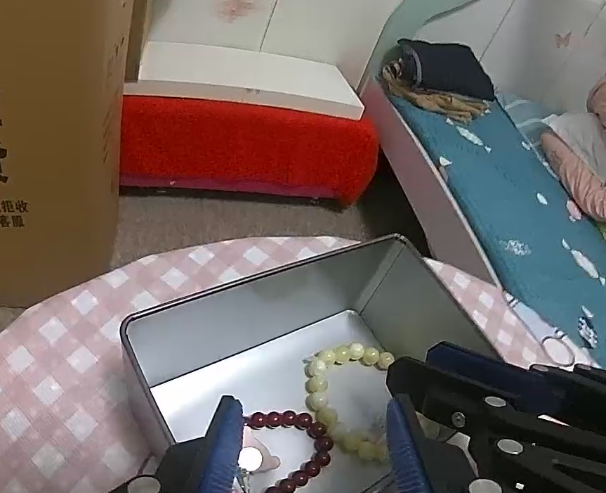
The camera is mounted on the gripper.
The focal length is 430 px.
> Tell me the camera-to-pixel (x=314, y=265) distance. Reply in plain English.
Along the camera's viewing axis, pixel (x=314, y=265) is 18.9 centimeters out.
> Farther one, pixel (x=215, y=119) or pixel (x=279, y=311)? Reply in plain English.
Of pixel (x=215, y=119) and pixel (x=279, y=311), the one with the larger depth is pixel (x=215, y=119).
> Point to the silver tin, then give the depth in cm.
(x=246, y=313), 18.9 centimeters
